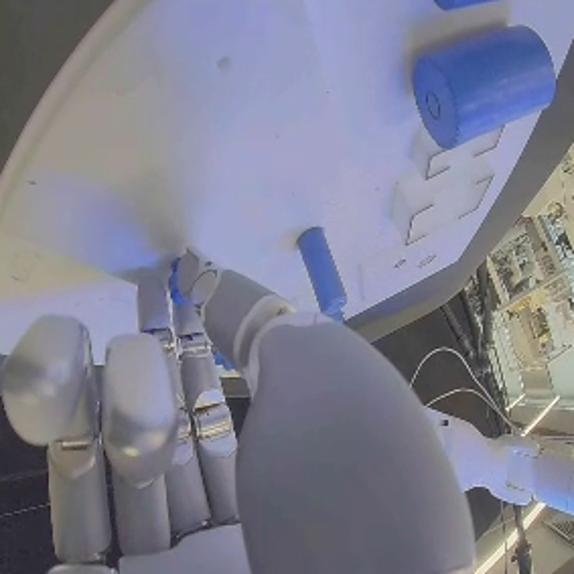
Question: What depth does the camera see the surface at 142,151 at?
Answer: 3.3 in.

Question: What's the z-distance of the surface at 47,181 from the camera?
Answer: 2.7 in.

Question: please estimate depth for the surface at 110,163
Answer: 3.1 in.

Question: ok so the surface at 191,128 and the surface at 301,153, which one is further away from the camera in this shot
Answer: The surface at 301,153.

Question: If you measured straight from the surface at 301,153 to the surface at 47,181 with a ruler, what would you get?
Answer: 3.9 in.

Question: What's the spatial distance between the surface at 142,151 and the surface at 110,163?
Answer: 0.5 in.

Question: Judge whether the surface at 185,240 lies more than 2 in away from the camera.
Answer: Yes.

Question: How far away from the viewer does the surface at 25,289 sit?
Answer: 4.2 in.

